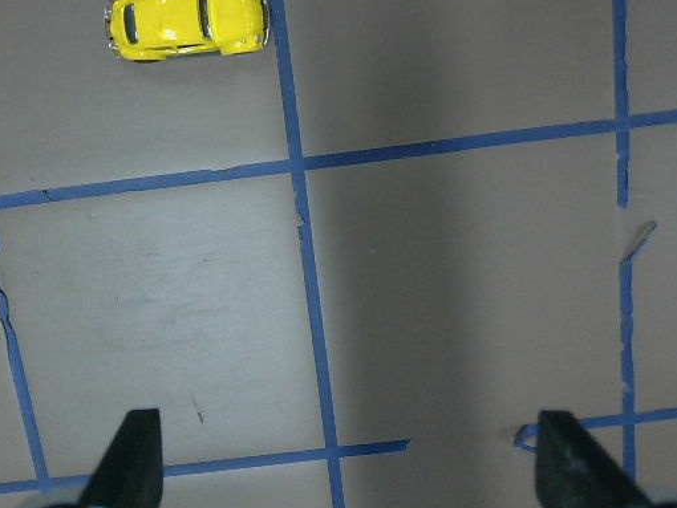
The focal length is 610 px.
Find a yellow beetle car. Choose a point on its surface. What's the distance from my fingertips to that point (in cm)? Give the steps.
Where the fingertips would meet: at (344, 424), depth ≈ 16.0 cm
Yellow beetle car: at (153, 25), depth ≈ 41.5 cm
Ahead = object depth - fingertip depth = 41.5 - 16.0 = 25.5 cm
Right of the fingertips ≈ -11.0 cm
Down from the fingertips ≈ -17.7 cm
Distance = √(ahead² + right² + down²) = √(25.5² + (-11.0)² + (-17.7)²) = 32.9 cm
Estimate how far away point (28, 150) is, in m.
0.462
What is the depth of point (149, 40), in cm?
41.9
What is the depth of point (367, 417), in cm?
50.3
